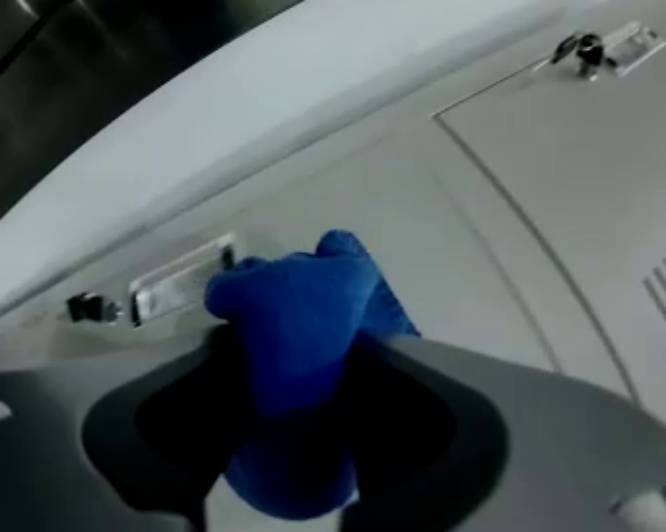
[request] Point to any door handle, then give the depth in millimeters. Format: JSON
[reply] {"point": [179, 274], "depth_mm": 214}
[request] Locate the blue cloth with one point. Format: JSON
[reply] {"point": [299, 346]}
[request] If I'm looking through this camera, how far away is point [218, 127]? Report lengths in millimeters. Format: JSON
[reply] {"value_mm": 222}
